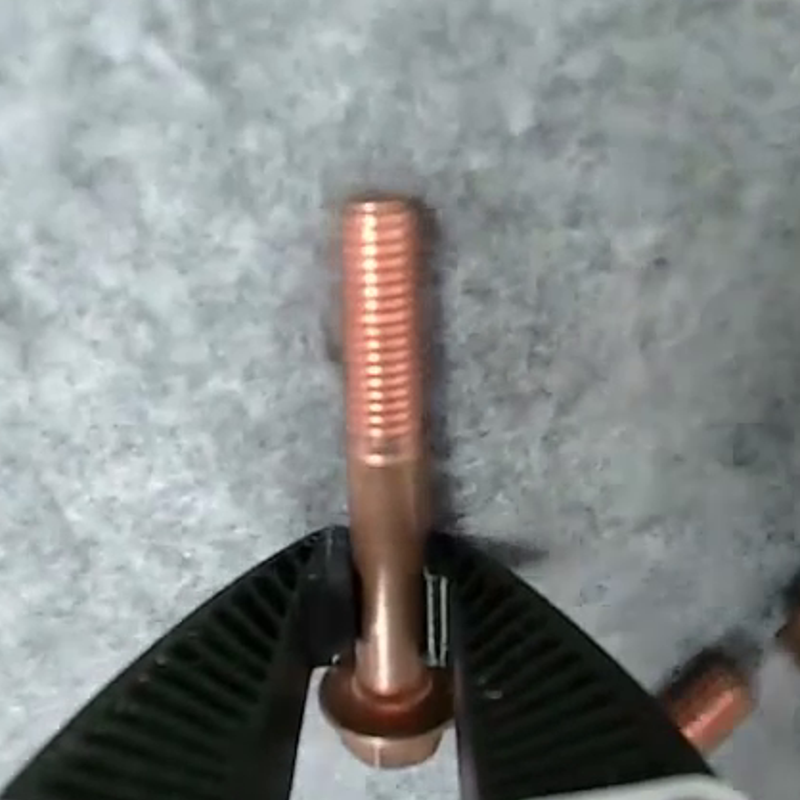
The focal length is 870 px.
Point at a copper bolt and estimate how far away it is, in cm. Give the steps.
Position in the image: (385, 701)
Opposite edges: (385, 200), (385, 766)
Size in the image = 766 - 200 = 566 px
True size: about 7.2 cm
Distance = focal length * true size / size in the image = 870 * 7.2 / 566 = 11.1 cm
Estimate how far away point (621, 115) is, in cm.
9.5
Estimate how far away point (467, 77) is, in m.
0.093
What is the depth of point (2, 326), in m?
0.107
